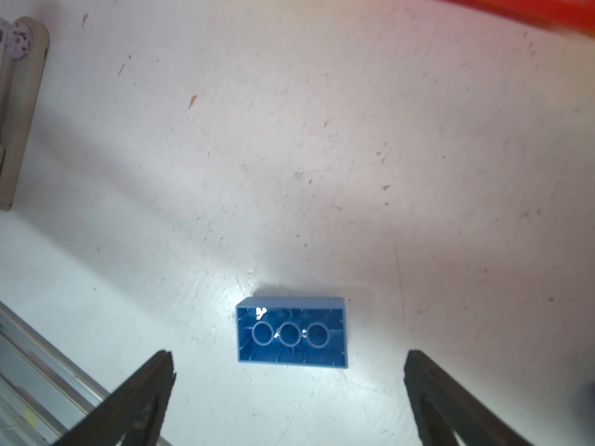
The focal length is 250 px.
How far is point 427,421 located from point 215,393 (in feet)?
0.470

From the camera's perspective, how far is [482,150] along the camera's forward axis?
149 mm

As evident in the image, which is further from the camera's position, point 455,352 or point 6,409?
point 6,409

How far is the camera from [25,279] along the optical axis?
0.665ft

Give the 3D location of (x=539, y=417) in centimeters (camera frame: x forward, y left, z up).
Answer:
(14.3, -13.2, -9.9)

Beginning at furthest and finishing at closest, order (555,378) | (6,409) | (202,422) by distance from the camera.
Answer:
(6,409)
(202,422)
(555,378)

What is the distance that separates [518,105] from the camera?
14.6cm

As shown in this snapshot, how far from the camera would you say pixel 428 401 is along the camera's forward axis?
0.085m

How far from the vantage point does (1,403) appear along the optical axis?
206 mm

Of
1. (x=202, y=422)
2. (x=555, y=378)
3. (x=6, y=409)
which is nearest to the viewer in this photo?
(x=555, y=378)

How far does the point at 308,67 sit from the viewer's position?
0.166 metres

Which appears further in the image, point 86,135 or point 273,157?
point 86,135

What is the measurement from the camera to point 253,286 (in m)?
0.170

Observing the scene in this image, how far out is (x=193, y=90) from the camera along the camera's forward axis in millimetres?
179

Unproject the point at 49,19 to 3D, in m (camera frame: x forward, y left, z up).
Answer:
(0.202, 0.211, 0.162)

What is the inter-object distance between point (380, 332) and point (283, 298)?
2.46 inches

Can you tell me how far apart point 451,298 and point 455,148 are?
0.271 feet

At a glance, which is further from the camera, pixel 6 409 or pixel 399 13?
pixel 6 409

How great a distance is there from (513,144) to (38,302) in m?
0.358

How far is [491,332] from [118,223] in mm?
258

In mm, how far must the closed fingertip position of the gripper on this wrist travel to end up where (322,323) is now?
51

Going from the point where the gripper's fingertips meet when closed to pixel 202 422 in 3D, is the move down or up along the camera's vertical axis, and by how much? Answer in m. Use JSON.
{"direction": "down", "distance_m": 0.083}

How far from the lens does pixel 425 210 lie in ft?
0.503

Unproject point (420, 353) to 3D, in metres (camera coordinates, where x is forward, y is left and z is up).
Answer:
(0.091, -0.043, -0.043)

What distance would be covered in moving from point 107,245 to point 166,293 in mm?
62

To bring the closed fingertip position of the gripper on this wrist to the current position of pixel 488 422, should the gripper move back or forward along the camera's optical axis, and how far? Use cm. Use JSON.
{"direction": "back", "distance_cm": 3.1}

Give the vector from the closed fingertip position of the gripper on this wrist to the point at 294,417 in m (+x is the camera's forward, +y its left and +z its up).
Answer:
(0.070, -0.003, -0.069)
